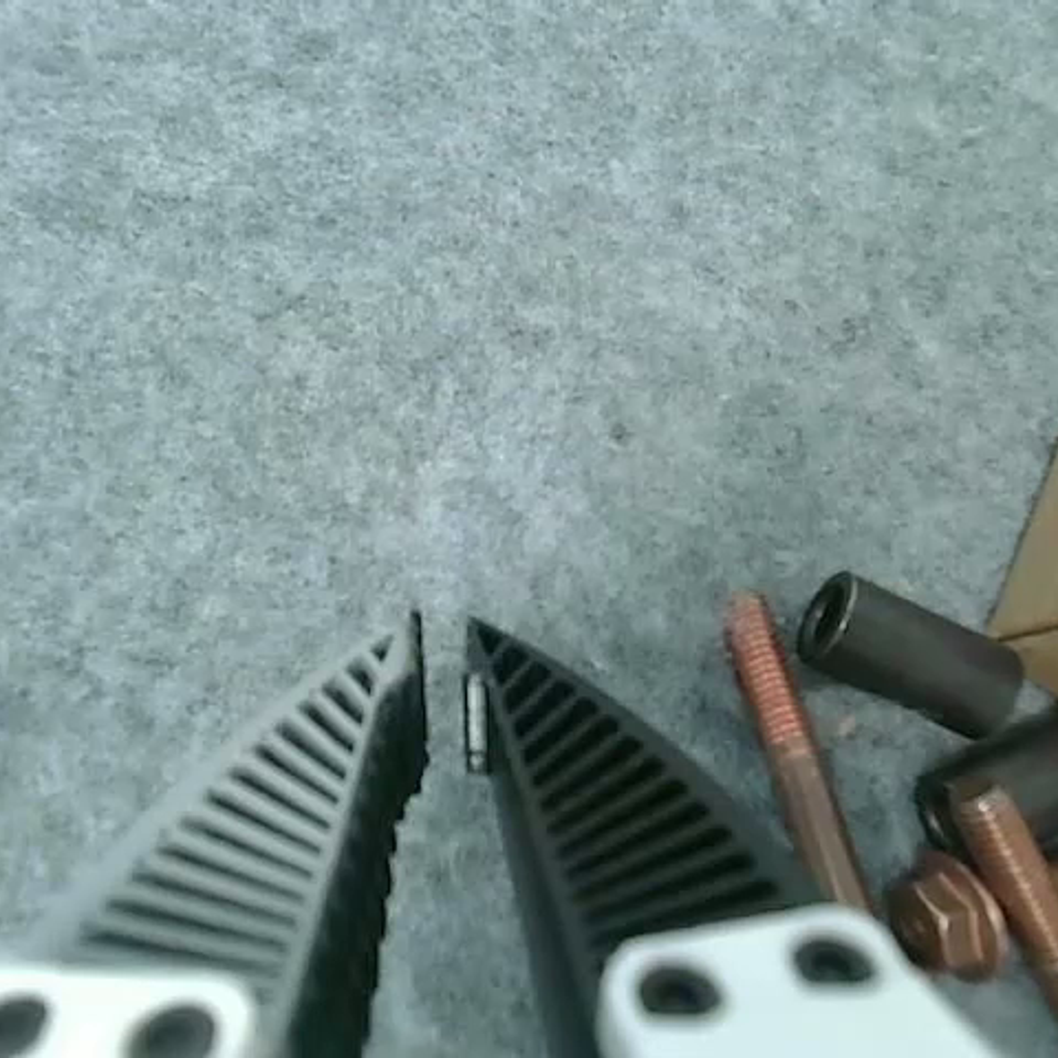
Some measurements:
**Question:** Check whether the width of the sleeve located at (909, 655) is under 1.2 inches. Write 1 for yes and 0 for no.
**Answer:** 1

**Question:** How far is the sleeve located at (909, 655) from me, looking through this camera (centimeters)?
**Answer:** around 16 centimeters

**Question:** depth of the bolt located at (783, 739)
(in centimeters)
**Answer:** around 16 centimeters

